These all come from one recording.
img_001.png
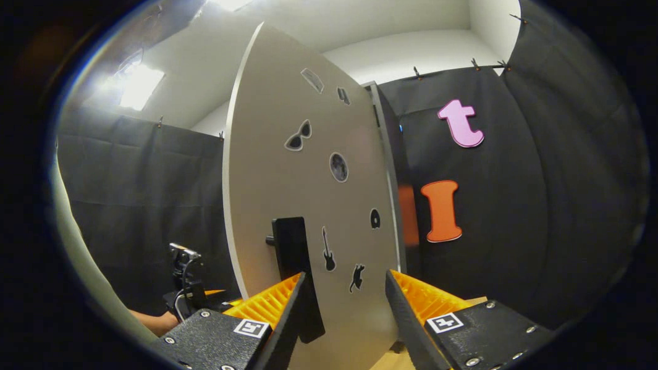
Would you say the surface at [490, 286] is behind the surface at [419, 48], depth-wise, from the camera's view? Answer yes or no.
no

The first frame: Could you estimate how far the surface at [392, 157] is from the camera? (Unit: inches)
approx. 12.6 inches

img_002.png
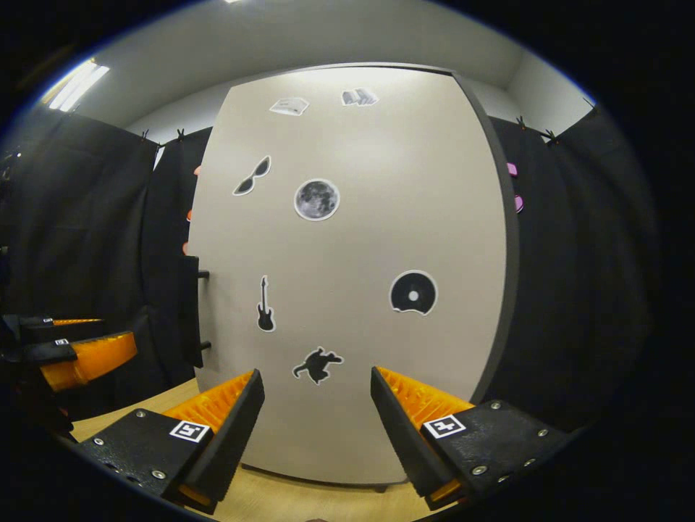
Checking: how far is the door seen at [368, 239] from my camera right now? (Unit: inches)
approx. 8.9 inches

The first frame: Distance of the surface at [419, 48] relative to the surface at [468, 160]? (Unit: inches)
approx. 37.9 inches

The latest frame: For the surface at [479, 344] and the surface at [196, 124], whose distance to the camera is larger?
the surface at [196, 124]

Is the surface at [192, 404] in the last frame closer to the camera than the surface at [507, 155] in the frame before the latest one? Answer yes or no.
yes

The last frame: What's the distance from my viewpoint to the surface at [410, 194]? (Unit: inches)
approx. 8.7 inches

